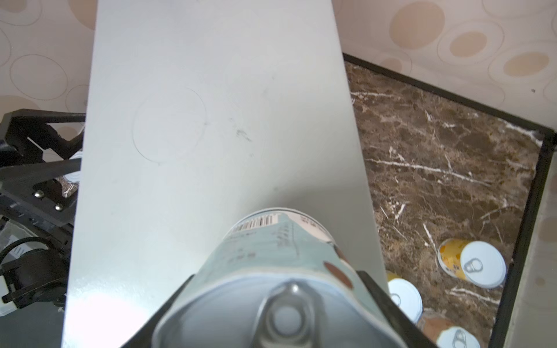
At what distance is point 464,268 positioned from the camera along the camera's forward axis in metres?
0.365

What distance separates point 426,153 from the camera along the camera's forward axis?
471 mm

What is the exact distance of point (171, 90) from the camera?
0.157 metres

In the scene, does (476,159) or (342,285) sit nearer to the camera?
(342,285)

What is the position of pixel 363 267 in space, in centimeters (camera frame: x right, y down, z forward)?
(5.1, 5.3, 11.7)

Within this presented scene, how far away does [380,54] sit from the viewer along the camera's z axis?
1.729 feet

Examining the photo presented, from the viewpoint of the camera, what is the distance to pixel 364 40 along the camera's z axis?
1.691 feet

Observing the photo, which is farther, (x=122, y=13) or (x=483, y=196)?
(x=483, y=196)

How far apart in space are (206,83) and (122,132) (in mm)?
75

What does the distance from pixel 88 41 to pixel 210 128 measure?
71.4cm

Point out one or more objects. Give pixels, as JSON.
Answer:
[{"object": "teal can", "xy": [271, 271]}]

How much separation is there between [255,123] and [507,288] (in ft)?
2.064

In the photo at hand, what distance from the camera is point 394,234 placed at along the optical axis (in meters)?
0.442

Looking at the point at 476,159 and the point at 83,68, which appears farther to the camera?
the point at 83,68

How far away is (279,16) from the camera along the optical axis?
16.2 centimetres

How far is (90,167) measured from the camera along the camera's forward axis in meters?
0.150

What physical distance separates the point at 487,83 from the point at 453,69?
8.2 centimetres

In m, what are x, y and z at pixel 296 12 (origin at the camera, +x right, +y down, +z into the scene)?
(0.015, -0.124, 0.161)
